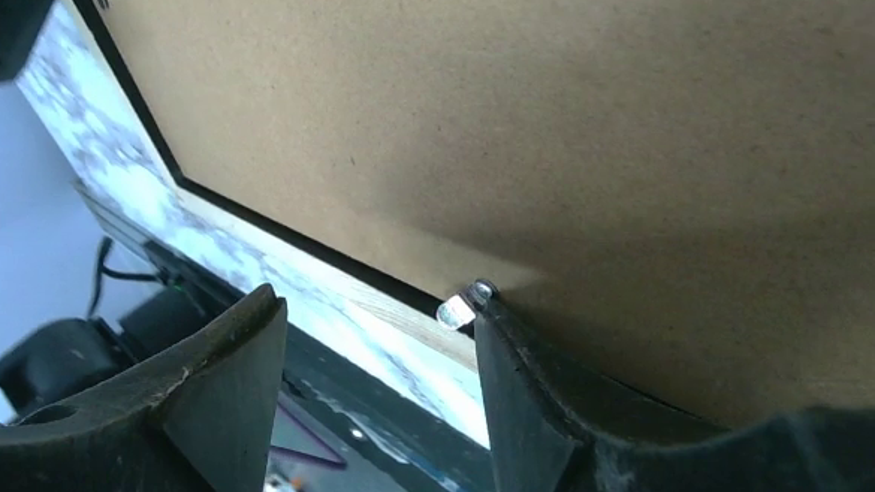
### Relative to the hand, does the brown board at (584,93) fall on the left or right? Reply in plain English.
Right for the brown board.

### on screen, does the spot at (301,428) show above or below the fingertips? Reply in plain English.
The spot at (301,428) appears below the fingertips in the picture.

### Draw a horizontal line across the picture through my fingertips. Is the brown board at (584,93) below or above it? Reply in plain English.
The brown board at (584,93) appears above the fingertips in the picture.

